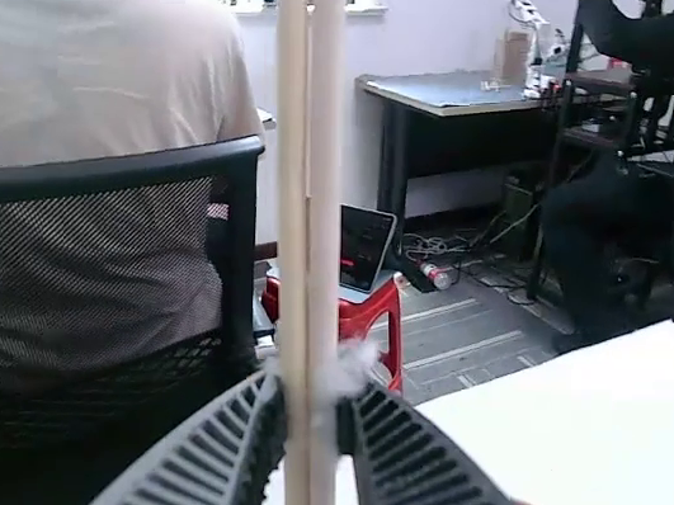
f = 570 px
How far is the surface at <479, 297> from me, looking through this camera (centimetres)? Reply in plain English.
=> I'd say 229 centimetres.
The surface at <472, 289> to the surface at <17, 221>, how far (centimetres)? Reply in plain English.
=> They're about 200 centimetres apart.
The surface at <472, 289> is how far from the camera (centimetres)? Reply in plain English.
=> Looks like 235 centimetres.
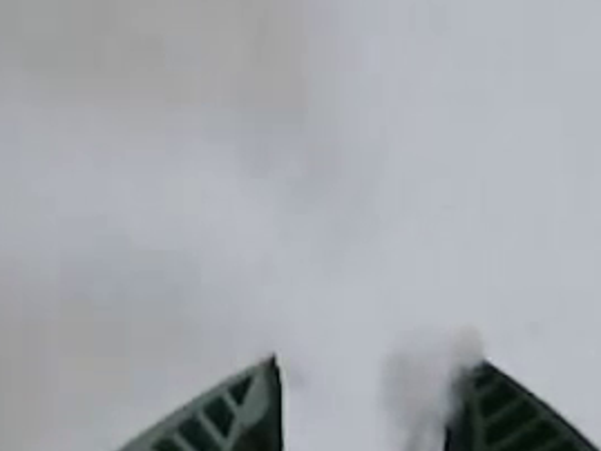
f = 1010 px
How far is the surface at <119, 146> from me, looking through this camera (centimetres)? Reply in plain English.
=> I'd say 17 centimetres.
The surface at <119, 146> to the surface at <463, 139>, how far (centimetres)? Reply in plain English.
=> They're about 6 centimetres apart.
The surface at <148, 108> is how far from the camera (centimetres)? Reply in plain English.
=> Looks like 17 centimetres.
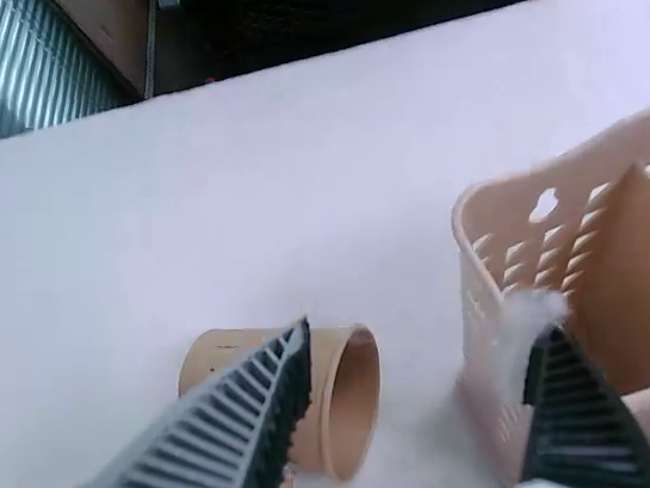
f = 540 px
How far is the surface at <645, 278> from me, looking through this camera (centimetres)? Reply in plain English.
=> I'd say 22 centimetres.
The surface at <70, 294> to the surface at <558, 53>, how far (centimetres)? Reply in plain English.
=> They're about 37 centimetres apart.
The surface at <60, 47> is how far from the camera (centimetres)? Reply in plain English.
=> Looks like 104 centimetres.
